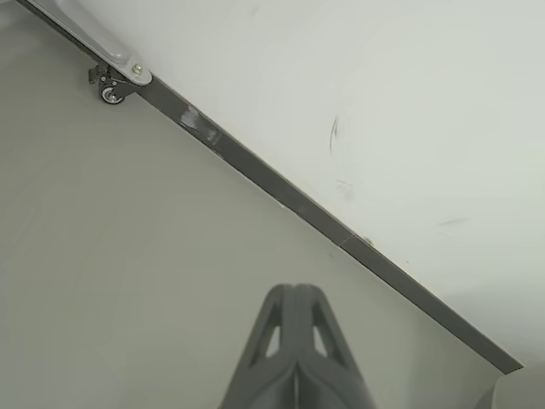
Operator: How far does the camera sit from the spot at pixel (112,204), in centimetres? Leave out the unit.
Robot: 63.9
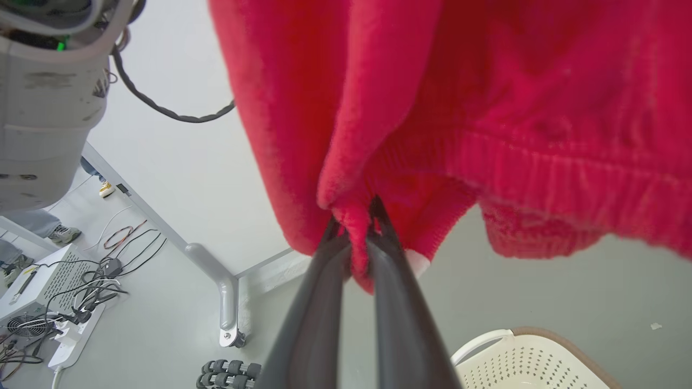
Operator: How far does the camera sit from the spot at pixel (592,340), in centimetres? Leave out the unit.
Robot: 48.1
